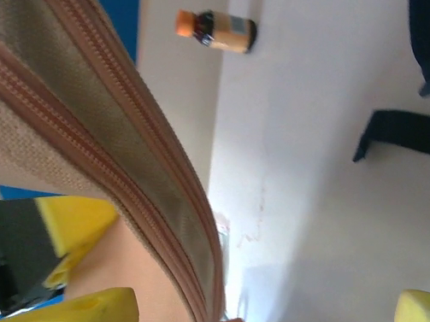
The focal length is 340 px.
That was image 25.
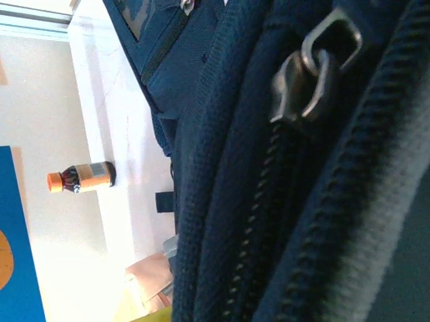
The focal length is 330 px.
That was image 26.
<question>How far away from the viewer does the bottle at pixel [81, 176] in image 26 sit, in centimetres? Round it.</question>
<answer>about 52 centimetres</answer>
